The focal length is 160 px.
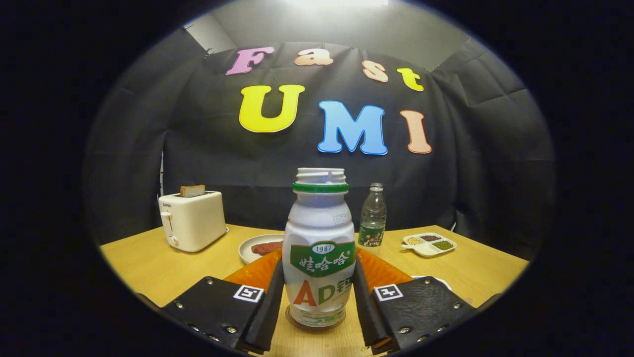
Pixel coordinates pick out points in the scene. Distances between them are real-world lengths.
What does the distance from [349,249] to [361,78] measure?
95.1 cm

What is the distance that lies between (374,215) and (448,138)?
2.873 feet

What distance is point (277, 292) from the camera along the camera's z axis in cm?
8.1

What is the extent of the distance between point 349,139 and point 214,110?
696mm

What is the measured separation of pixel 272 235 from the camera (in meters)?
0.41

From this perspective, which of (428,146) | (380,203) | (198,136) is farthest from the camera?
(428,146)

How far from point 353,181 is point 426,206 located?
1.484 ft

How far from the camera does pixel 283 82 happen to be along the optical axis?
651 mm

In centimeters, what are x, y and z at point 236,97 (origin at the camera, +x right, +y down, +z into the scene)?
(-43.0, -50.2, 61.9)

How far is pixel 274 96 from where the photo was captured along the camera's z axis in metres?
0.65

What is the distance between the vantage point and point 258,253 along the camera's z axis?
1.045ft

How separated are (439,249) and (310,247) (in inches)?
16.83

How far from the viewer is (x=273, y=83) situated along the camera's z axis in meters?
0.64

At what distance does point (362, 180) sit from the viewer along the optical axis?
2.315 feet

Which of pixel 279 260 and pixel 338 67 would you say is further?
pixel 338 67

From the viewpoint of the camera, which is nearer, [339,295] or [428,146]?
[339,295]

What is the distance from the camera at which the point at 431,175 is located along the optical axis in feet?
2.44

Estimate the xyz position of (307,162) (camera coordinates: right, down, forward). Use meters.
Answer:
(-0.063, -0.108, 0.679)

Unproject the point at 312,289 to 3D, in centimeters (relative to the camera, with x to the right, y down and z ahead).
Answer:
(-0.7, 8.8, 9.6)

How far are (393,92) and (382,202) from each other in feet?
2.57

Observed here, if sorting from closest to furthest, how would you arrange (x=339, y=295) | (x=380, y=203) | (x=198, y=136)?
(x=339, y=295) → (x=380, y=203) → (x=198, y=136)

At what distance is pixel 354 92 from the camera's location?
68.9 cm
